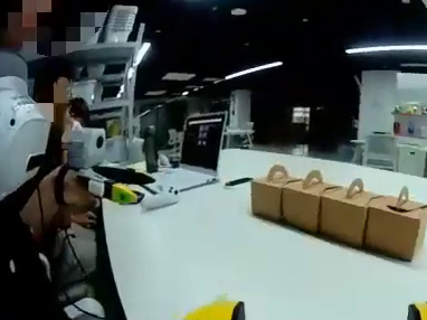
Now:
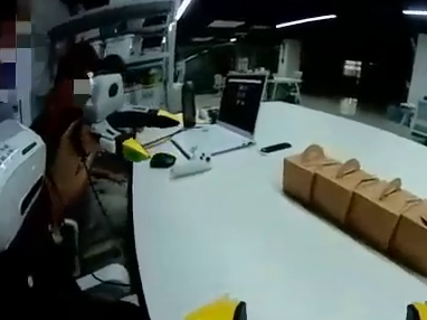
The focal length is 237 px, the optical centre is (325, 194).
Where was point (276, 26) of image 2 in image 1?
[226, 77]
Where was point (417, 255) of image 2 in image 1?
[391, 242]
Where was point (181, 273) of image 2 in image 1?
[162, 286]
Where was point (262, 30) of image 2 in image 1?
[212, 82]
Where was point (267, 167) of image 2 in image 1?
[234, 197]
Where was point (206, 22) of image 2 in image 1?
[160, 75]
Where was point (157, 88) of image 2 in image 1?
[116, 141]
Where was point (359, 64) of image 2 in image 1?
[307, 110]
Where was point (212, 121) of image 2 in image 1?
[174, 166]
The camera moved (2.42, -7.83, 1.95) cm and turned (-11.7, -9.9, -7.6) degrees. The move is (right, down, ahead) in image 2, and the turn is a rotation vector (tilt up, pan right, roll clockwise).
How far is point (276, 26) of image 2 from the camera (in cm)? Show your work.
Match in image 1: (226, 77)
Lens distortion: too large to triangulate
Depth by eye ≈ 476.4 cm
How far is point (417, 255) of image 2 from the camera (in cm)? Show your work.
Match in image 1: (391, 242)
Lens distortion: too large to triangulate
Depth by eye ≈ 36.3 cm
